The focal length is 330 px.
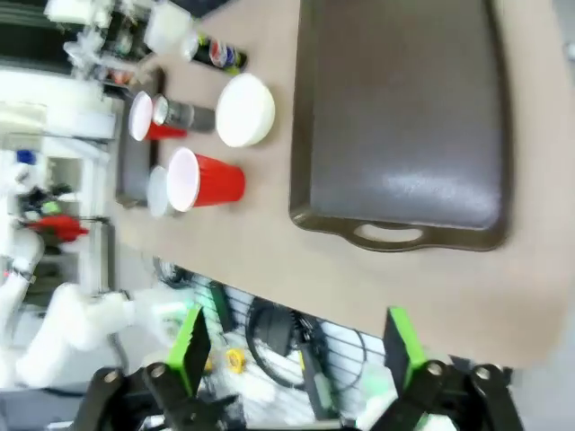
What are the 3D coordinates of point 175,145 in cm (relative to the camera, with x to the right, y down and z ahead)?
(-27.0, -18.0, 71.2)

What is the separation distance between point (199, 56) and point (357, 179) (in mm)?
330

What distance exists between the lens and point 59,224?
3.31 metres

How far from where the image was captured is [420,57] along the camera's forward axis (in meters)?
0.34

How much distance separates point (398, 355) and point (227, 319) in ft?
2.54

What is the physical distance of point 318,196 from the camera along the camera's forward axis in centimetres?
44.3

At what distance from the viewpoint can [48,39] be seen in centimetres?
230.3

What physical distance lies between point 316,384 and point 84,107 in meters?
3.80

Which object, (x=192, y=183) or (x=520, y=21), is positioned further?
(x=192, y=183)

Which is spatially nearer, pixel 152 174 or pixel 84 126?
pixel 152 174

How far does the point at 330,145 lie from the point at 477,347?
31.2 cm

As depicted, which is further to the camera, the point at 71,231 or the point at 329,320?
the point at 71,231

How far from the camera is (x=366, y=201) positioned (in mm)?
394

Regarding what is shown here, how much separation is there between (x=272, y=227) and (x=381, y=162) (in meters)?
0.20

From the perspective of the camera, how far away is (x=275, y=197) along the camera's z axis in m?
0.50

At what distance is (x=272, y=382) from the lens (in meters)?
0.73

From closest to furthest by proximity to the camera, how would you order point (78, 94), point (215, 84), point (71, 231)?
point (215, 84)
point (78, 94)
point (71, 231)

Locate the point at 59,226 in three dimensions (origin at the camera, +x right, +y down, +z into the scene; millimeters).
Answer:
(-2856, 54, 3310)

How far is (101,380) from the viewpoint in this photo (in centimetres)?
8.4

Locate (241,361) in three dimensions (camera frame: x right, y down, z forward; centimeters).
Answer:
(-13.1, 36.0, 78.6)

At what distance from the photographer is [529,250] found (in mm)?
265

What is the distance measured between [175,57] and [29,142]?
324.9cm

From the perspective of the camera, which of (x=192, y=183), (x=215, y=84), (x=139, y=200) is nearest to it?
(x=192, y=183)
